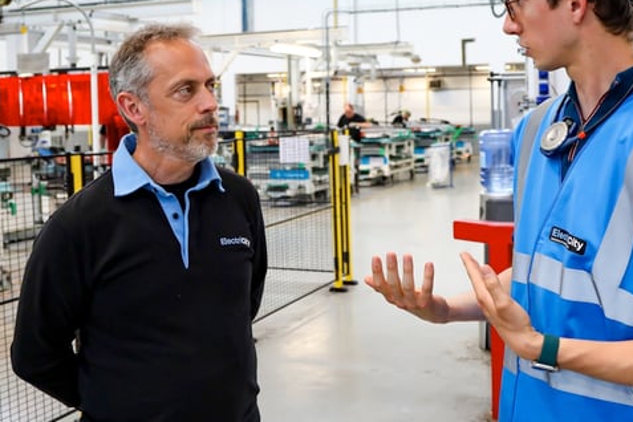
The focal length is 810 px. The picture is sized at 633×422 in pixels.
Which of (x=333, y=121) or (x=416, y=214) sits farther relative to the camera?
(x=333, y=121)

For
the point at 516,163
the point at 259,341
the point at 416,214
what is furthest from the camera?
the point at 416,214

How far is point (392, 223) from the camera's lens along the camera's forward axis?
431 inches

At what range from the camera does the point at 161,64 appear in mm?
1799

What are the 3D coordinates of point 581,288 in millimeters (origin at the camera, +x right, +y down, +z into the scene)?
(403, 118, 1203)

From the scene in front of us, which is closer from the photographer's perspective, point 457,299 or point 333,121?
point 457,299

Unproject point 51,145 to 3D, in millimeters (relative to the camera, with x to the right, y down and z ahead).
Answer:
(-4531, -1132, 14235)

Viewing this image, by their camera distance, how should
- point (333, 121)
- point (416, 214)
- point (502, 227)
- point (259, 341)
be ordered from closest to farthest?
point (502, 227), point (259, 341), point (416, 214), point (333, 121)

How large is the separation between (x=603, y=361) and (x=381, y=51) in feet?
48.1

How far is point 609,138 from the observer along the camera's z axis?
3.99 feet

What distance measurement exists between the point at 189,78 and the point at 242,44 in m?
11.4

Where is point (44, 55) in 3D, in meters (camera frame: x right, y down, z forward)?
(-3.23, -1.86, 9.86)

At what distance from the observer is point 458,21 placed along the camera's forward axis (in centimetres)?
2181

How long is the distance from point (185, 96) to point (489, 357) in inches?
153

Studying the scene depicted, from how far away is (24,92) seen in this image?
9925mm

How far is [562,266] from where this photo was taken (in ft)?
4.05

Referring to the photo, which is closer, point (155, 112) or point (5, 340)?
point (155, 112)

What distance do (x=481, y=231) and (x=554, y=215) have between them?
2792mm

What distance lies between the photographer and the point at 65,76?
31.3 feet

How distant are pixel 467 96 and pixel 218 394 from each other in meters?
22.7

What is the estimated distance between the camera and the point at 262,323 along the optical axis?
630 cm

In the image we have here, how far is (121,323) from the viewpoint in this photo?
172 centimetres

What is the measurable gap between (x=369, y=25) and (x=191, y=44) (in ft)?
69.5
